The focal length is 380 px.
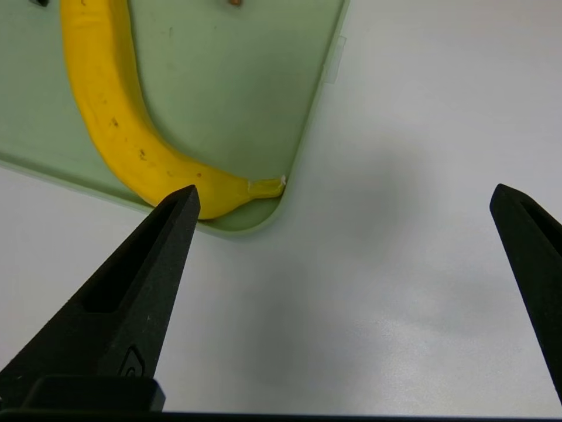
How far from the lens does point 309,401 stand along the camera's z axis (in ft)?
0.729

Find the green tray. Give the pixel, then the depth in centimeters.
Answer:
(237,105), 24.2 centimeters

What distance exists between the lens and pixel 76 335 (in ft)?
0.237

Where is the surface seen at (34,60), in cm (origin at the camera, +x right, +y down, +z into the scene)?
(-16.3, -10.0, 26.6)

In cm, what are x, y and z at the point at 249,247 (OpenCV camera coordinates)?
(-1.9, 2.2, 23.5)

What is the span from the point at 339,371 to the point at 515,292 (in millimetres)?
112

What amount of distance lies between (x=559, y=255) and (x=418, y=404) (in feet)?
0.554

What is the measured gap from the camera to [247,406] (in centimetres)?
22.8

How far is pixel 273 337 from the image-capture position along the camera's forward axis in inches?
9.01

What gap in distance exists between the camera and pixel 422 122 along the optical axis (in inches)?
8.86

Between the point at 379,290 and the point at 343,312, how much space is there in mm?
25

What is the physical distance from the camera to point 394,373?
0.708ft

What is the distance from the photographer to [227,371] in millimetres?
232

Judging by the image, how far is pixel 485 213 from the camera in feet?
0.705

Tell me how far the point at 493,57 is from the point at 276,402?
24.7cm
